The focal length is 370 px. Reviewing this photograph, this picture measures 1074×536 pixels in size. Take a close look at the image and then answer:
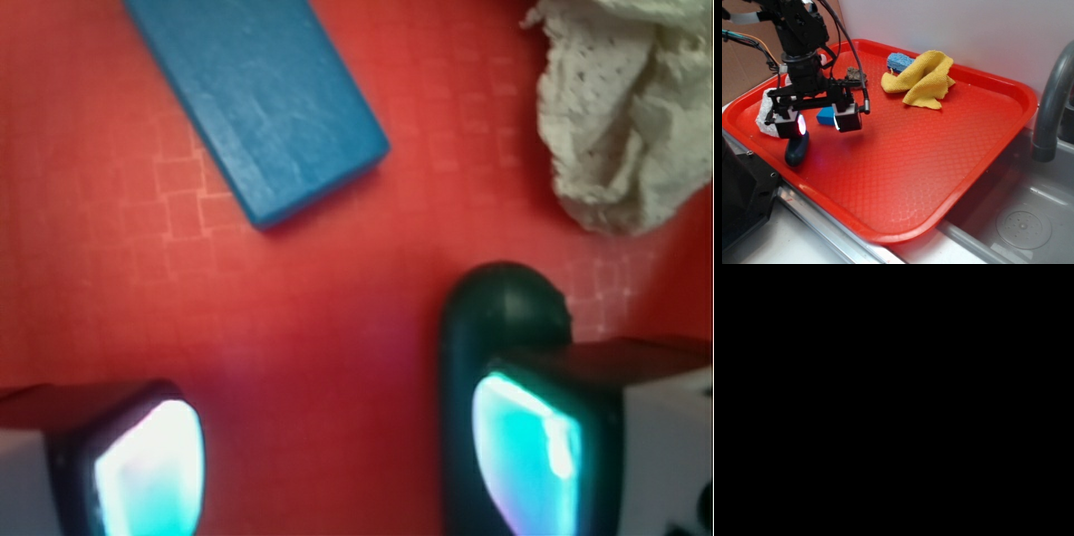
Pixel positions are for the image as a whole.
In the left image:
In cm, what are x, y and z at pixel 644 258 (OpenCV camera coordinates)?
(7.8, -0.4, 8.9)

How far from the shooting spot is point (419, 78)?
8.1 cm

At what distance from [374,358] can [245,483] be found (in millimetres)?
42

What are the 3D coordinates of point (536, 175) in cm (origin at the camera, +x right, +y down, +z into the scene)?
(4.7, -2.3, 8.5)

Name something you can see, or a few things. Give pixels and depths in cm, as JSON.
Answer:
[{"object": "blue block", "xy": [262, 100], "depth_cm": 6.4}]

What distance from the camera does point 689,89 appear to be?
0.194ft

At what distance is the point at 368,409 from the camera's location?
0.280ft

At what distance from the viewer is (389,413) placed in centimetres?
8.6

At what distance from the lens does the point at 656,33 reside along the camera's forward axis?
0.061 m

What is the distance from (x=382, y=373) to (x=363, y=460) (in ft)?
0.071

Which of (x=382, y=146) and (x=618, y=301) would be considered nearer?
(x=382, y=146)

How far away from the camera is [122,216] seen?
0.256 ft

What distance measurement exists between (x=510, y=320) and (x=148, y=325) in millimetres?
76

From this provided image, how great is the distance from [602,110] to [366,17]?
0.053 m

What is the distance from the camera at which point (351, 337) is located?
0.084 m

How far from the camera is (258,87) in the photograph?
0.063 metres
